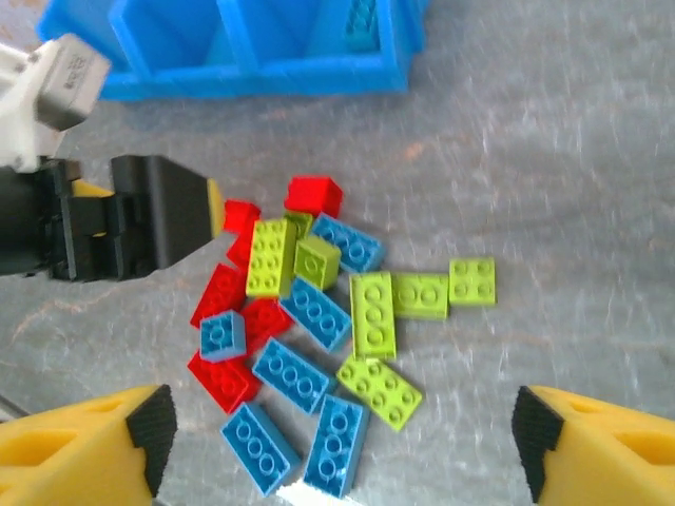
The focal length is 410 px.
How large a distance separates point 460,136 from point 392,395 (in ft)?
0.730

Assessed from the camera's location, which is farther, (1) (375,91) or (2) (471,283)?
(1) (375,91)

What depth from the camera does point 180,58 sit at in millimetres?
493

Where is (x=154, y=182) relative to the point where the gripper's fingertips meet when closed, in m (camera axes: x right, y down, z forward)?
(-0.097, -0.070, 0.119)

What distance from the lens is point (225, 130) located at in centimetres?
47.5

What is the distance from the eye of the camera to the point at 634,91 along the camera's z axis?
311 mm

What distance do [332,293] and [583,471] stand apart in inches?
11.49

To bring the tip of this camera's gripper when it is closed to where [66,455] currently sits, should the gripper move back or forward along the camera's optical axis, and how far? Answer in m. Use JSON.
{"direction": "back", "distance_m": 0.032}

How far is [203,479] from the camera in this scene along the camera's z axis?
13.91 inches

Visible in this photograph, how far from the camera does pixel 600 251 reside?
287 millimetres

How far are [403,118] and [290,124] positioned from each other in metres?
0.124

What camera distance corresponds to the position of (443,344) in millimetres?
310

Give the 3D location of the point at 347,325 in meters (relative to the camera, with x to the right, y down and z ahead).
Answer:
(0.004, 0.058, 0.319)

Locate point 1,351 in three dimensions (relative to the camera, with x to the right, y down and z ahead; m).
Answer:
(-0.428, 0.128, 0.514)

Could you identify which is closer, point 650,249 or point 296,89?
point 650,249

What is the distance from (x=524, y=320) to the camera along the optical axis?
0.960ft

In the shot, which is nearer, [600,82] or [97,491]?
[97,491]

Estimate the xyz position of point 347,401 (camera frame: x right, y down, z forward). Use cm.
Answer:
(0.4, 11.2, 30.5)

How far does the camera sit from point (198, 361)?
366mm

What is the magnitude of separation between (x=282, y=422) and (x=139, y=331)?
0.644 feet

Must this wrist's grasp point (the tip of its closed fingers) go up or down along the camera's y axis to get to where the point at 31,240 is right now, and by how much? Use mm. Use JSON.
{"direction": "up", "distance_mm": 39}

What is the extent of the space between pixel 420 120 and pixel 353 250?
13.9cm

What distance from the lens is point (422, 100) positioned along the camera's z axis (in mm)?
383

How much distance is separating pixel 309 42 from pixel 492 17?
192mm

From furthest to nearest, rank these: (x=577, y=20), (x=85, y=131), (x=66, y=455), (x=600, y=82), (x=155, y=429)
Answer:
(x=85, y=131) > (x=577, y=20) > (x=600, y=82) > (x=155, y=429) > (x=66, y=455)

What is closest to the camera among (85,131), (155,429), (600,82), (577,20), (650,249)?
(155,429)

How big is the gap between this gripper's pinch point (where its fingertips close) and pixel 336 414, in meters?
0.227
